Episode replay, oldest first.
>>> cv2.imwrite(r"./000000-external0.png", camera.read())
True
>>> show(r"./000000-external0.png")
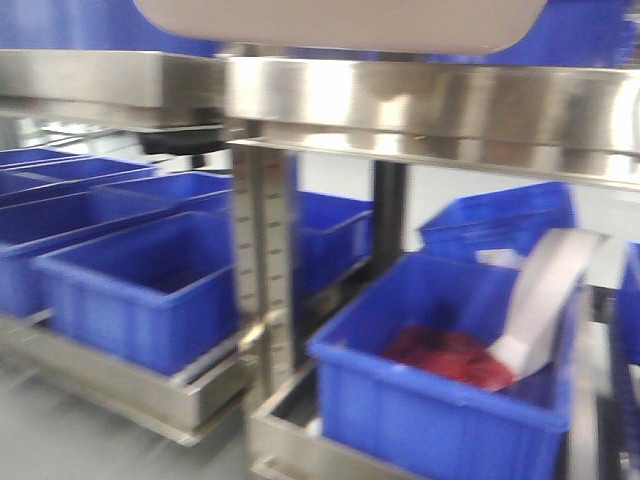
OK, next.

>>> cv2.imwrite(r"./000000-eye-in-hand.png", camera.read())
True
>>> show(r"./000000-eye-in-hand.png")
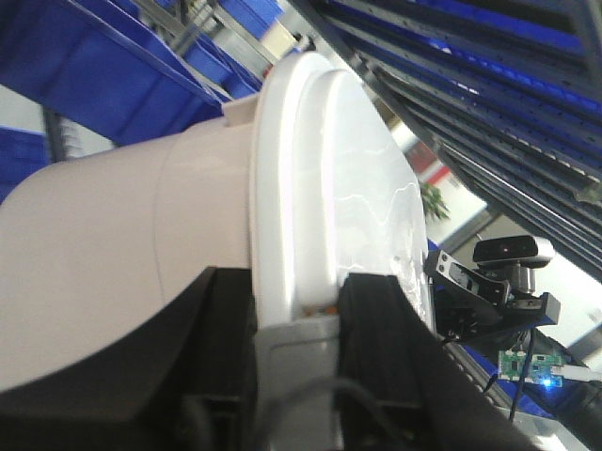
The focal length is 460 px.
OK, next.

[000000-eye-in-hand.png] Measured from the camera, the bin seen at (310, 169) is 4.7 inches away.
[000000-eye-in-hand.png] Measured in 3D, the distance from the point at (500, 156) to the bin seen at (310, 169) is 46.0 inches.
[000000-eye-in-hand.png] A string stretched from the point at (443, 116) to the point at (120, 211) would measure 45.8 inches.
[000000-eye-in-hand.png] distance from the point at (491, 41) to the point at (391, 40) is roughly 13.8 inches
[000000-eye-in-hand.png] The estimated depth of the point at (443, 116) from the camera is 47.9 inches.
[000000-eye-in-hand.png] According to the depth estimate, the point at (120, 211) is 6.9 inches from the camera.
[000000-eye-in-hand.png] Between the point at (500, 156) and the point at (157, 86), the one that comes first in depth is the point at (157, 86).
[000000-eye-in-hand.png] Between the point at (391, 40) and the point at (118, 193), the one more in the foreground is the point at (118, 193).
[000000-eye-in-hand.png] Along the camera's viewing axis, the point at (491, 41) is 26.8 inches out.
